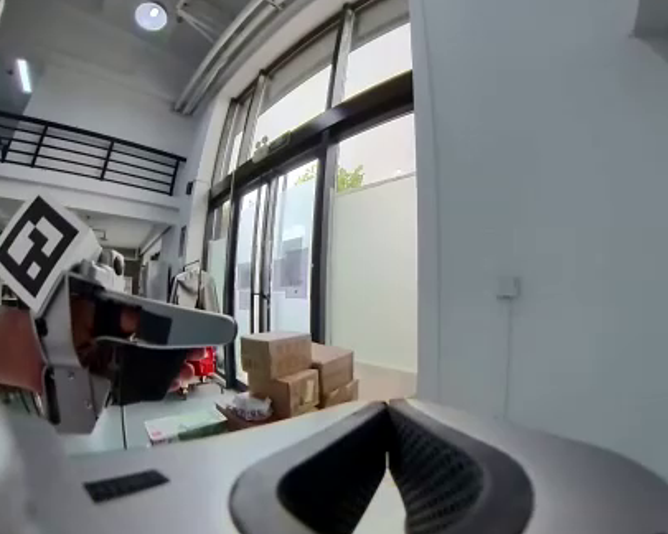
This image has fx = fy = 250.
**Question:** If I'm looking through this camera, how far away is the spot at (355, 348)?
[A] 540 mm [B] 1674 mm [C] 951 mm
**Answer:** [B] 1674 mm

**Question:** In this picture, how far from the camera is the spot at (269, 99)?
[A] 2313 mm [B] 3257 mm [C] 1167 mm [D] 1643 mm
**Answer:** [B] 3257 mm

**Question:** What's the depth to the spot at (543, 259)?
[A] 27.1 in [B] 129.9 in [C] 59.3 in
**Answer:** [A] 27.1 in

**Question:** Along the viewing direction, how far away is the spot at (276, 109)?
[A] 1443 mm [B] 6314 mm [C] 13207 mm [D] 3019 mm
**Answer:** [D] 3019 mm

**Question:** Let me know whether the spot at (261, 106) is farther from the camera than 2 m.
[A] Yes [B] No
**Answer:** [A] Yes

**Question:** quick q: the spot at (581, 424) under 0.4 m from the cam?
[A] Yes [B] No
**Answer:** [B] No

